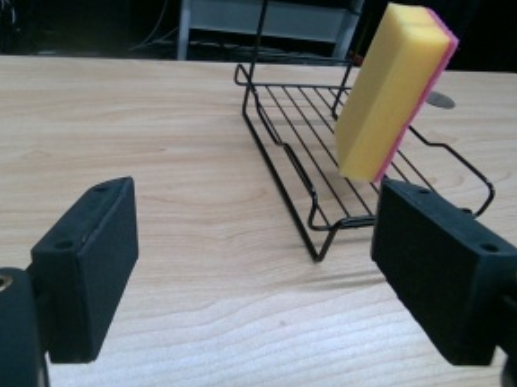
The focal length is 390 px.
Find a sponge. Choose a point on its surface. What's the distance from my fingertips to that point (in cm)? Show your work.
Where the fingertips would meet: pixel (254, 205), depth ~ 11.2 cm
Sponge: pixel (413, 45), depth ~ 22.5 cm
Forward = object depth - fingertip depth = 22.5 - 11.2 = 11.3 cm
Right of the fingertips ~ 10.4 cm
Down from the fingertips ~ -8.6 cm
Distance = sqrt(forward**2 + right**2 + down**2) = sqrt(11.3**2 + 10.4**2 + (-8.6)**2) = 17.6 cm
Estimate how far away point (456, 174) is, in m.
0.379
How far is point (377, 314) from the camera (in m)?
0.246
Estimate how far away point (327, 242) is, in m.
0.251
